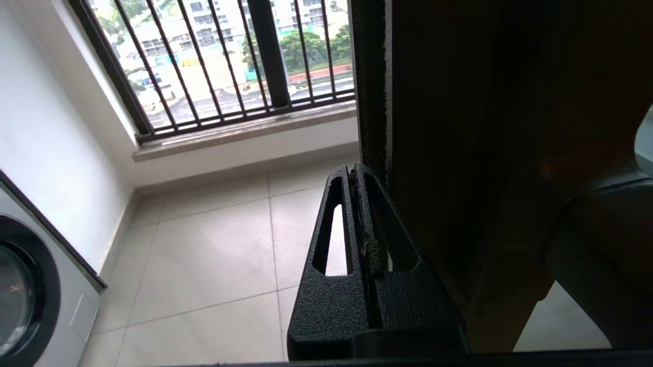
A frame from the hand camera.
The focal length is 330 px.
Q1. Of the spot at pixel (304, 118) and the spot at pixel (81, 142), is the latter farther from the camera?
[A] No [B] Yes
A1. A

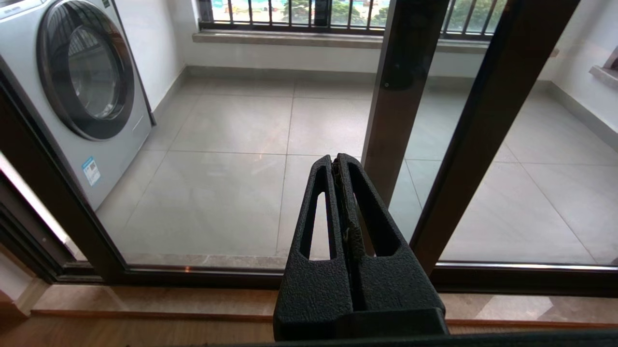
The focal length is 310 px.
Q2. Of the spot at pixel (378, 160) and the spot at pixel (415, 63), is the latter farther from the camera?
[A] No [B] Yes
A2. A

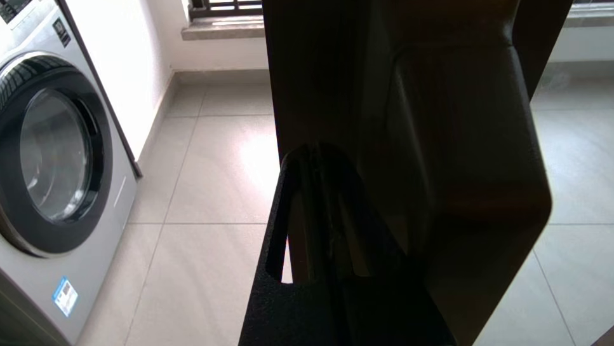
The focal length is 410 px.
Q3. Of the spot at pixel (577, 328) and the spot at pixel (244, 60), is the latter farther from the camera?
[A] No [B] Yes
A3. B

